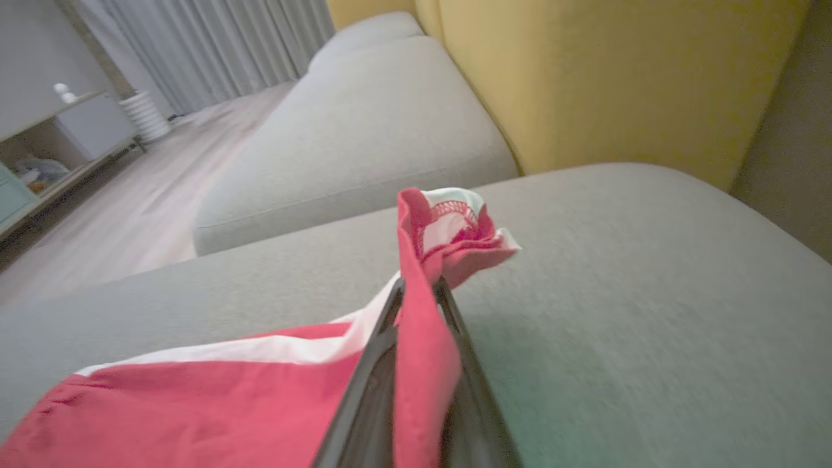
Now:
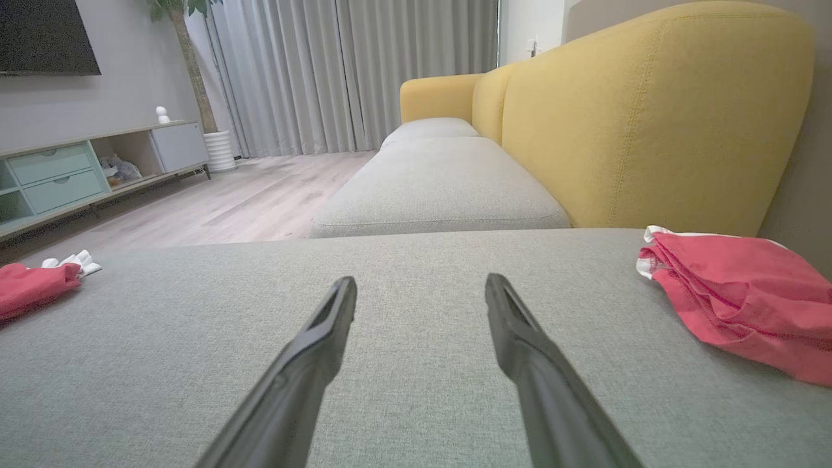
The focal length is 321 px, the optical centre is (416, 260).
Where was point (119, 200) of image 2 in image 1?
[58, 202]
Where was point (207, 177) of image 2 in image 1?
[142, 150]
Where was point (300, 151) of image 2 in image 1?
[237, 92]
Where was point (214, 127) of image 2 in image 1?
[131, 90]
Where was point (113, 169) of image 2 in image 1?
[33, 172]
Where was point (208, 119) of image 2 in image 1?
[119, 82]
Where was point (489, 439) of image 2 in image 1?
out of view
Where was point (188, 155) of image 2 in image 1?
[109, 133]
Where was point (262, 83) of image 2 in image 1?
[168, 20]
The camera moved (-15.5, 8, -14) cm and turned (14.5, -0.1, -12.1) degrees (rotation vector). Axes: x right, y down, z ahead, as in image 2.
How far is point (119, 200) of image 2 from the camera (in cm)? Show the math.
In image 1: (58, 202)
Lens distortion: too large to triangulate
Depth by eye ≈ 238.1 cm
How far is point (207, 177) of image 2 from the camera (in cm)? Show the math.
In image 1: (142, 150)
Lens distortion: too large to triangulate
Depth by eye ≈ 287.9 cm
